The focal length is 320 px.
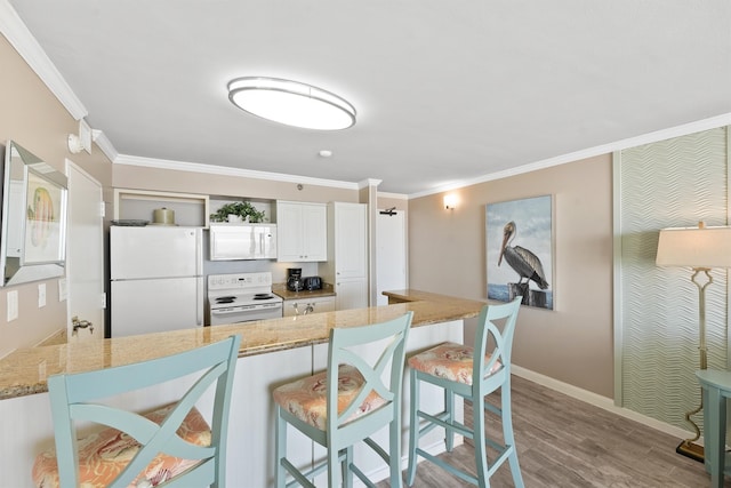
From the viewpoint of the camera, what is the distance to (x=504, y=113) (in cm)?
215

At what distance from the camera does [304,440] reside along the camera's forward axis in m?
1.68

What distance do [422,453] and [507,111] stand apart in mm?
2203

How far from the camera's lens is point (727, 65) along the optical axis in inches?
62.4

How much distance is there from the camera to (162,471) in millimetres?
932

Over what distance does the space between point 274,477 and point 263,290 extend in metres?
2.71

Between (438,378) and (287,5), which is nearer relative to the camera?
(287,5)

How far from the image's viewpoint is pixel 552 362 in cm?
321

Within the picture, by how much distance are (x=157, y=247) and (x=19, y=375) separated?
7.36 ft

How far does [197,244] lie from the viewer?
128 inches

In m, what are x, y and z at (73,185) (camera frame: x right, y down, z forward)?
(-1.91, -0.38, 2.07)

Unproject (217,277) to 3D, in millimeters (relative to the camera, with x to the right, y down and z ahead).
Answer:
(-1753, 393, 3738)

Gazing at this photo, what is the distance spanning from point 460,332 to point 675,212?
6.25ft

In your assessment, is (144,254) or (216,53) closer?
(216,53)

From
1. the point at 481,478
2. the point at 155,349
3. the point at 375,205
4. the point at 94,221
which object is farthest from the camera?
the point at 375,205

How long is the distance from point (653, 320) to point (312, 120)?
120 inches

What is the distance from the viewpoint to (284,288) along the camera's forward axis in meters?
4.23

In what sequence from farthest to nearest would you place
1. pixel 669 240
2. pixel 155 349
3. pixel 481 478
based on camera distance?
1. pixel 669 240
2. pixel 481 478
3. pixel 155 349

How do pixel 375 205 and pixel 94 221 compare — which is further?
pixel 375 205

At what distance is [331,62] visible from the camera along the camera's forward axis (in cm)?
156

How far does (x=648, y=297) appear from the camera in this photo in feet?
8.38

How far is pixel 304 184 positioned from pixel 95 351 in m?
3.17

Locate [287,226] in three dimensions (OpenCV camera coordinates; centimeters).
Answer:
(-100, -22, 402)
